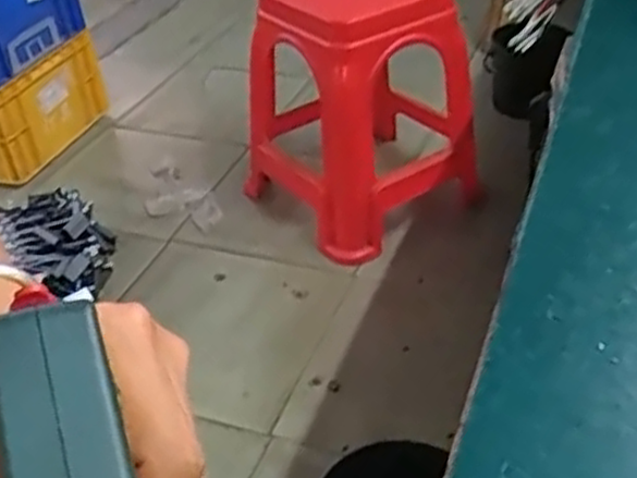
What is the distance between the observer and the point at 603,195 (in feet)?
1.503

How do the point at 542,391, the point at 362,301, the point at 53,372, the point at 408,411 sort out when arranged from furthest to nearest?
1. the point at 362,301
2. the point at 408,411
3. the point at 542,391
4. the point at 53,372

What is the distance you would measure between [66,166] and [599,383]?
5.922 feet

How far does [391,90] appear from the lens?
1.702 m

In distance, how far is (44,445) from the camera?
171 mm

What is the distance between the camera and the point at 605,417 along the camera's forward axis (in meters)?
0.328

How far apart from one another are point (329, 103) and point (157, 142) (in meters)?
0.682

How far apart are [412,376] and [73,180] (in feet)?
3.249

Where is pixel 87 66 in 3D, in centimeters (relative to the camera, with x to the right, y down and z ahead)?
(-55.3, -41.2, 191.5)

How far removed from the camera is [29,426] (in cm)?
17.2

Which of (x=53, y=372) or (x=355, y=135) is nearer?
(x=53, y=372)

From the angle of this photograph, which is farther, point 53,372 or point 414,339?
point 414,339

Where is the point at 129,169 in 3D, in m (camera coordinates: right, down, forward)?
(-0.451, -0.166, 1.908)

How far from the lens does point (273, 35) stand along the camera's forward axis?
1459 millimetres

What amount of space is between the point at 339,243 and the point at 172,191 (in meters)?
0.442

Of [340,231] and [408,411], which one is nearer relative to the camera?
[408,411]

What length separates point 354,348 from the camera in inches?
58.45

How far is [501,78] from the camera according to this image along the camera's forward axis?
1.836 metres

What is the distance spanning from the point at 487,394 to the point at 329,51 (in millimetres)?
1084

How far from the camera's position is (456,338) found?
1313 millimetres

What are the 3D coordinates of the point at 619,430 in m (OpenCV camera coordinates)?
(0.120, 0.077, 0.323)

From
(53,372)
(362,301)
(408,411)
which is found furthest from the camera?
(362,301)

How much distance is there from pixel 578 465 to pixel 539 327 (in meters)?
0.077
